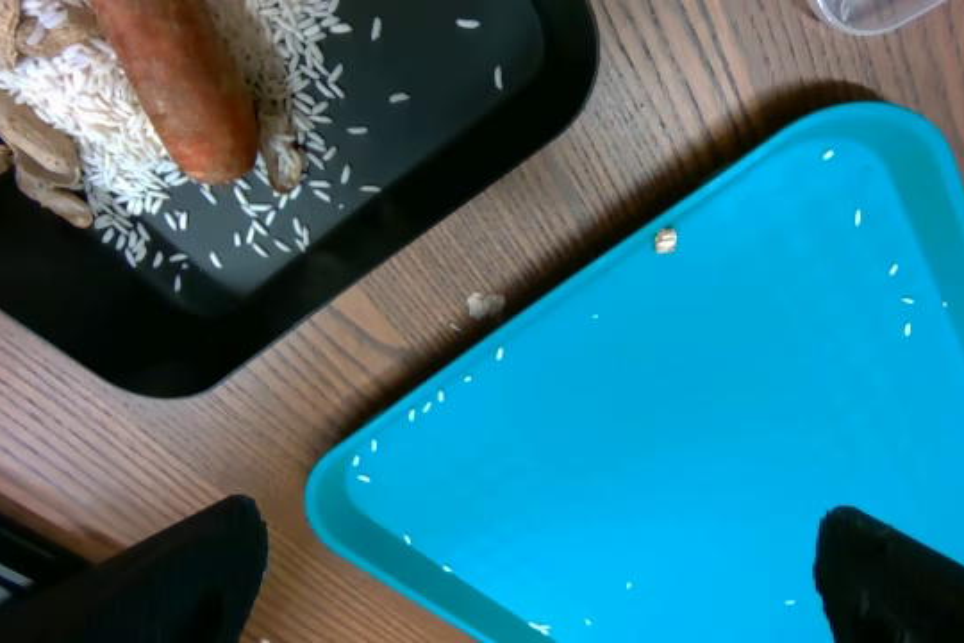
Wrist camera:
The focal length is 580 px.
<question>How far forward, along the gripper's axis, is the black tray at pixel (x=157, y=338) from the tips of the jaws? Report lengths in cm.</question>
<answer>Along where the gripper points, the separation between its tips and the black tray at pixel (x=157, y=338) is 10.9 centimetres.</answer>
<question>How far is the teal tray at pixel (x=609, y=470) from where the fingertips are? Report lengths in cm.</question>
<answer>The distance separating the teal tray at pixel (x=609, y=470) from the fingertips is 19.3 centimetres.</answer>
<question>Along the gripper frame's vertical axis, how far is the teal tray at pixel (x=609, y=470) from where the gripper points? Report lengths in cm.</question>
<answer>The TCP, moving up or down in the gripper frame to center on the teal tray at pixel (x=609, y=470), needs to go 11.6 centimetres down.</answer>
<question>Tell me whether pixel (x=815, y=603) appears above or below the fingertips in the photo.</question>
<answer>Pixel (x=815, y=603) appears below the fingertips in the photo.</answer>
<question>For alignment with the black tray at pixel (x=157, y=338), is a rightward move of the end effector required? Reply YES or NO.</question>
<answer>NO</answer>
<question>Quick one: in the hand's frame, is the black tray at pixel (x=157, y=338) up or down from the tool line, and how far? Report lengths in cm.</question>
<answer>The up/down move of the end effector in its own frame that lines it up with the black tray at pixel (x=157, y=338) is 2.2 centimetres down.</answer>
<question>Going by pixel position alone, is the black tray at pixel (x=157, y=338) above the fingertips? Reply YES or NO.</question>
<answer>YES.</answer>
